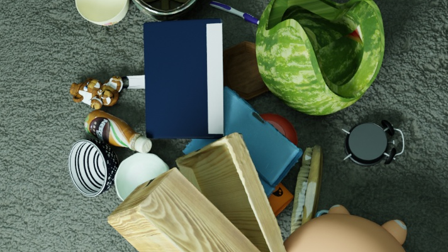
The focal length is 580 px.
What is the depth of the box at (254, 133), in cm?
114.1
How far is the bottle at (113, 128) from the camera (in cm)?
121.2
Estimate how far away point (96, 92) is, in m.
1.223
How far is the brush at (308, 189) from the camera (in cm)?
116.1
